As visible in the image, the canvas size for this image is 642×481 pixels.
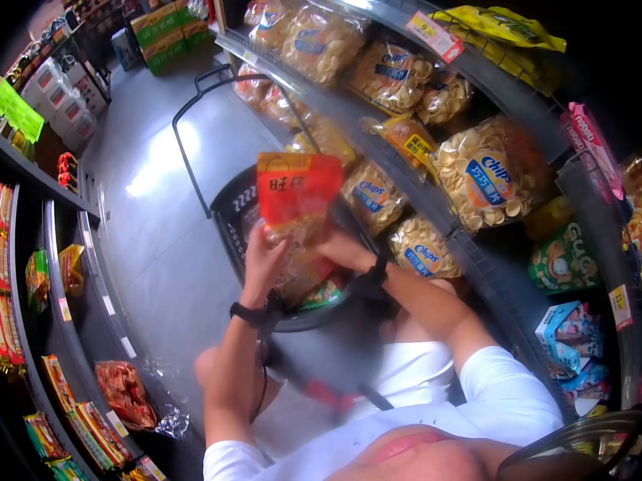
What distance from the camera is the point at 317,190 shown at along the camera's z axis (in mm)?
459

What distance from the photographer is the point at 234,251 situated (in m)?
0.640

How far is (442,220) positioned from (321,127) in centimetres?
53.0

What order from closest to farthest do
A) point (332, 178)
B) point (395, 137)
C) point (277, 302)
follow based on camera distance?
point (332, 178) → point (395, 137) → point (277, 302)

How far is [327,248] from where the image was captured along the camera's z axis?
17.87 inches

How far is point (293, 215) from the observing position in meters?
0.461

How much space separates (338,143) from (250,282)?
55.4cm

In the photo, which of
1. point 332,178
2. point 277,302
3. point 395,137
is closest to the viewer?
point 332,178

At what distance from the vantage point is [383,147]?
0.564m

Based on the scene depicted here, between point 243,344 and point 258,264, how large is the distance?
144 millimetres

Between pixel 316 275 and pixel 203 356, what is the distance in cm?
44.2

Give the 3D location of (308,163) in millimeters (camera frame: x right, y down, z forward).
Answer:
(-24, -140, 432)

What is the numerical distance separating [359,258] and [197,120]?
4.371ft

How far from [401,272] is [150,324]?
1.083m

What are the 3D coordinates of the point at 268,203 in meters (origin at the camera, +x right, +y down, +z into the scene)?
(-0.094, -0.066, 0.431)

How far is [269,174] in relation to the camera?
1.346ft

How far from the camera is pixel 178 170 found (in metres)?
1.046

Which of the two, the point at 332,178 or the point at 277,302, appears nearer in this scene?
the point at 332,178

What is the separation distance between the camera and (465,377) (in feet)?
0.933

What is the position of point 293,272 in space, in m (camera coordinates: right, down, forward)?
(-0.086, 0.097, 0.753)

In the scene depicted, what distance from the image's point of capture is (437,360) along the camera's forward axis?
449 millimetres
